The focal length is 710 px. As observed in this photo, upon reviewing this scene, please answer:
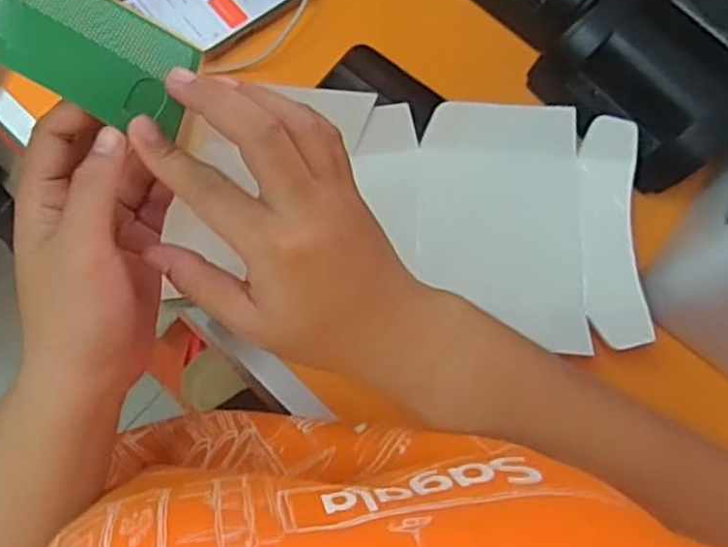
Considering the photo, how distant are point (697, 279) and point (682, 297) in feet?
0.074

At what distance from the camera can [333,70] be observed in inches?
20.95

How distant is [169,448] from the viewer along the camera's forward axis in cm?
38.4

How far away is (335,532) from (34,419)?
126mm

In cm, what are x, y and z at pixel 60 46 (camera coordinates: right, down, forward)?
(-12.0, -8.9, 25.5)

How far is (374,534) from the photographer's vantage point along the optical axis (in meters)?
0.252

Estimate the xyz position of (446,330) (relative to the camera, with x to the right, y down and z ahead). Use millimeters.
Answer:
(30, 22, 313)

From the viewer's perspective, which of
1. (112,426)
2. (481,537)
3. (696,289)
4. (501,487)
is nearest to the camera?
(481,537)

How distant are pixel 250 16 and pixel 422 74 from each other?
5.46 inches

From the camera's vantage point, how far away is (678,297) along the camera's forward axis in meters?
0.505

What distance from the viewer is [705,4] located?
530 mm

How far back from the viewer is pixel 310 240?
0.913ft

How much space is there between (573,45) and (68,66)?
0.395 metres

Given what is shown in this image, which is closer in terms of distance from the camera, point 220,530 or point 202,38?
point 220,530

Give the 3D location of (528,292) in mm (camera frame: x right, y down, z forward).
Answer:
(102, 9, 510)

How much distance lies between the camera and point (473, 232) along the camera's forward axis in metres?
0.516

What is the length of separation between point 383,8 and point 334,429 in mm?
348

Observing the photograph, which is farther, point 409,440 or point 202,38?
point 202,38

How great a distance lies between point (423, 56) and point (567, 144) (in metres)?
0.122

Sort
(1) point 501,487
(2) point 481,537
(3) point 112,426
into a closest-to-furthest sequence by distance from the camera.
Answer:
1. (2) point 481,537
2. (1) point 501,487
3. (3) point 112,426

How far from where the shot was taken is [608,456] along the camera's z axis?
1.068 ft

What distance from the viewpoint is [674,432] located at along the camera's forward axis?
35.1 cm

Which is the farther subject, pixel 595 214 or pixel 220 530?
pixel 595 214
